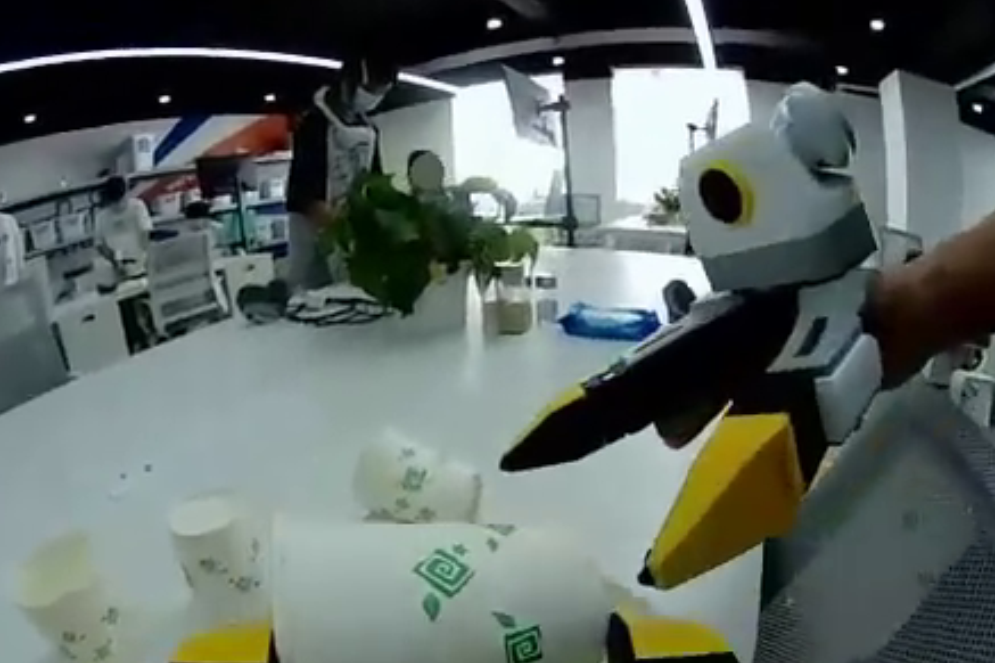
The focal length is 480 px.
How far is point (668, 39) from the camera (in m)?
3.547
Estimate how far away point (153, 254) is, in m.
2.489
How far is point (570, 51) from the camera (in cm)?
464.3
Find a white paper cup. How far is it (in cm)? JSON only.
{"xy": [217, 534], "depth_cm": 25.7}
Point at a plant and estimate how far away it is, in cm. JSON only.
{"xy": [399, 242], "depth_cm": 74.4}
